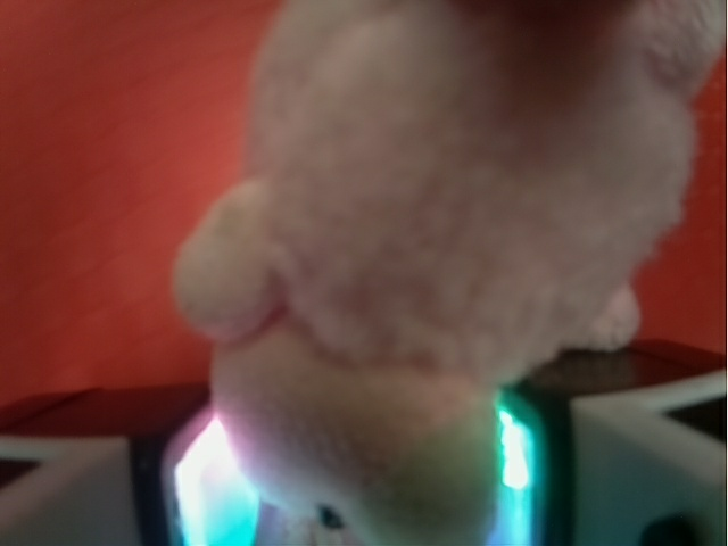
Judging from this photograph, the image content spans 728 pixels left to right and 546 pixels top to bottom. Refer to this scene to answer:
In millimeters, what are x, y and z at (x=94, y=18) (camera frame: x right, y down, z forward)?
(-56, -58, 76)

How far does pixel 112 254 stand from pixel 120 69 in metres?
0.040

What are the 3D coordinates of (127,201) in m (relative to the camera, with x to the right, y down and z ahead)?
(-0.045, -0.016, 0.076)

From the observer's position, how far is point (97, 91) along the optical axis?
0.076m

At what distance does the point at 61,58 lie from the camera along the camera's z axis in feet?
0.248

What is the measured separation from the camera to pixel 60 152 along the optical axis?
76 mm

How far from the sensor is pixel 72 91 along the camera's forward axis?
76 millimetres

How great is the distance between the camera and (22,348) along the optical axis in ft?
0.244

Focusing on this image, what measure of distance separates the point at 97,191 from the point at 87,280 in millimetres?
19

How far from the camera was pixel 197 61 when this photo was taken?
0.255 feet

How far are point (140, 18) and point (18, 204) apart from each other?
48 mm

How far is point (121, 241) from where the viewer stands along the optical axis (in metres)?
0.076

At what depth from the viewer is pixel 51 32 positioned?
0.075 metres
